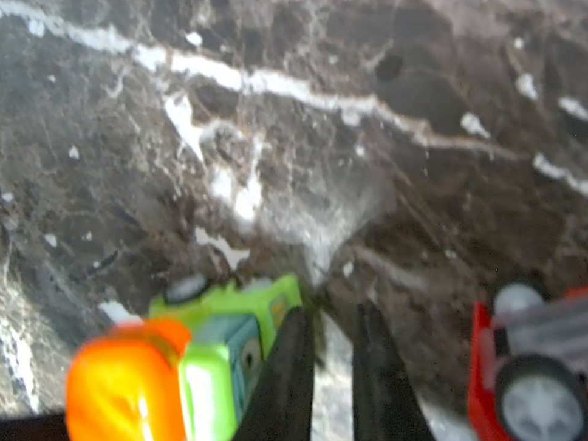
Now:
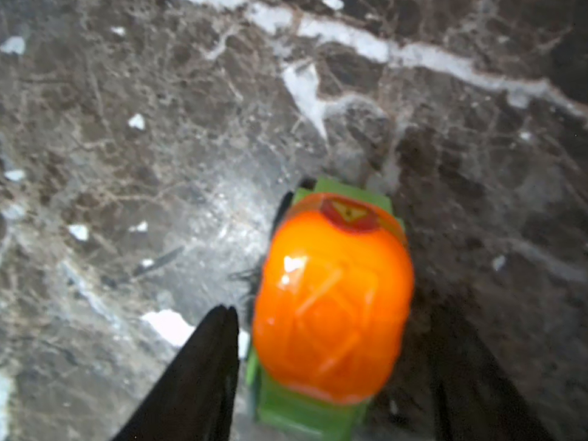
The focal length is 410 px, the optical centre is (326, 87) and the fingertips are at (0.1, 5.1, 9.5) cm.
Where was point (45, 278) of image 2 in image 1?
[37, 275]
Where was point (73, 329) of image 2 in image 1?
[58, 313]
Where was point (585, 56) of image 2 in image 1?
[407, 70]
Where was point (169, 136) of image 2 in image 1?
[96, 164]
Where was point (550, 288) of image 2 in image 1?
[393, 294]
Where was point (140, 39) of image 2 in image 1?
[66, 84]
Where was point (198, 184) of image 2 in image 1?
[120, 202]
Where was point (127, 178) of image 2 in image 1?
[74, 198]
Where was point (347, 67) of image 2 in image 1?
[211, 96]
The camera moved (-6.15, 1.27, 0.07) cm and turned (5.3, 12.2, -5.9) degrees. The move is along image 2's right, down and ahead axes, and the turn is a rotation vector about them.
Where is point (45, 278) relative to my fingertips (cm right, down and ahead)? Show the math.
In image 1: (37, 275)
Lens distortion: small
Corrected for the turn = (37, 275) rotated by (-5.3, -12.2, 5.9) degrees = (-169, 326)
Shift in x = -169 - 45 = -214 px
Pixels from centre = -169 - 326 = -495 px
Depth = (focal length × move right - pixels from centre × move ahead) / shift = (410 × (-6.15) - (-495) × 0.07) / (-214) = (-2521.5 - (-34.65)) / (-214) = -2486.85 / (-214) = 11.6 cm
Right of the camera ≈ -8.0 cm
Down from the camera ≈ 5.0 cm
Offset = (right, down, depth) - fingertips = (-8.0, 5.0, 11.6) - (0.1, 5.1, 9.5) = (-8.1, -0.1, 2.1) cm
Would the fingertips close on that exact spot? no
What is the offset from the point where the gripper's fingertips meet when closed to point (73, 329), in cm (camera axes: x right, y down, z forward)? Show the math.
In image 1: (58, 313)
Lens distortion: small
Corrected for the turn = (58, 313) rotated by (-5.3, -12.2, 5.9) degrees = (-147, 377)
Shift in x = -147 - 73 = -220 px
Pixels from centre = -147 - 326 = -473 px
Depth = (focal length × move right - pixels from centre × move ahead) / shift = (410 × (-6.15) - (-473) × 0.07) / (-220) = (-2521.5 - (-33.11)) / (-220) = -2488.39 / (-220) = 11.3 cm
Right of the camera ≈ -7.0 cm
Down from the camera ≈ 6.2 cm
Offset = (right, down, depth) - fingertips = (-7.0, 6.2, 11.3) - (0.1, 5.1, 9.5) = (-7.1, 1.1, 1.8) cm
Would the fingertips close on that exact spot? no
